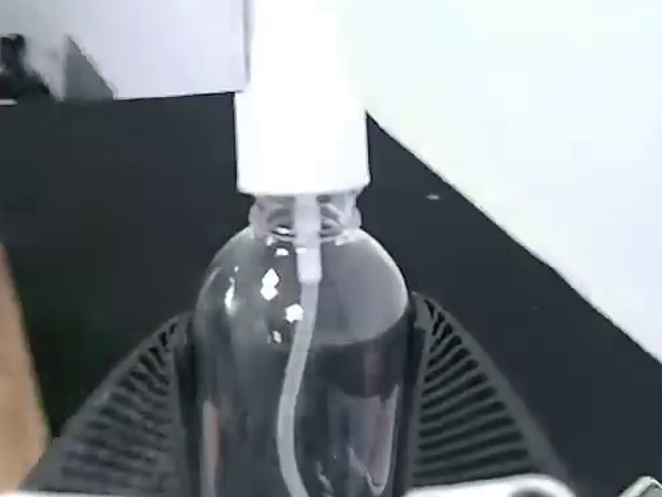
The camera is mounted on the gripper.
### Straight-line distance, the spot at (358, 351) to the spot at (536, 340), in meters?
0.297 meters

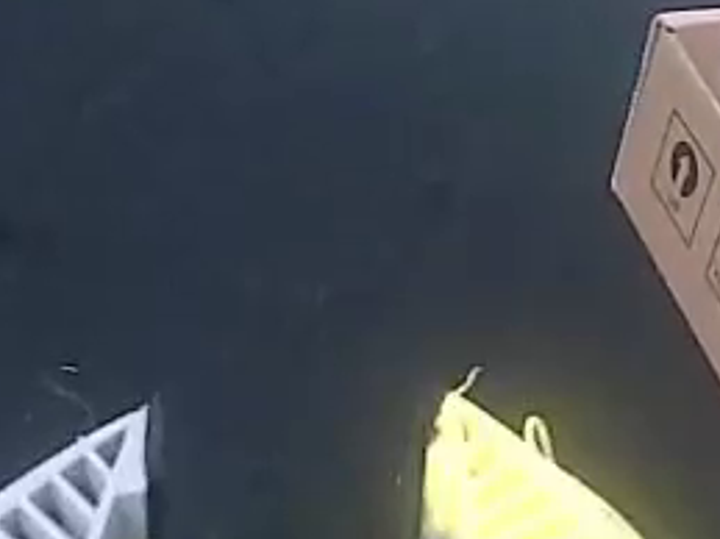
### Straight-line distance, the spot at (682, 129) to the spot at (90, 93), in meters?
0.139 meters

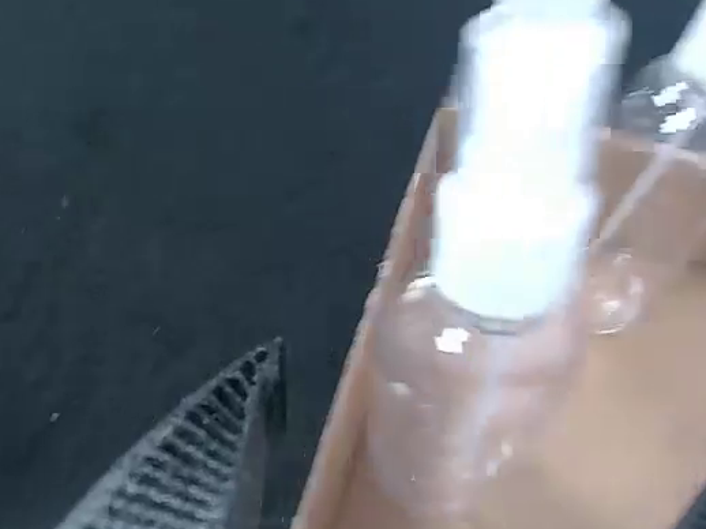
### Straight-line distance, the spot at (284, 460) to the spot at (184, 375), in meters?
0.045 meters

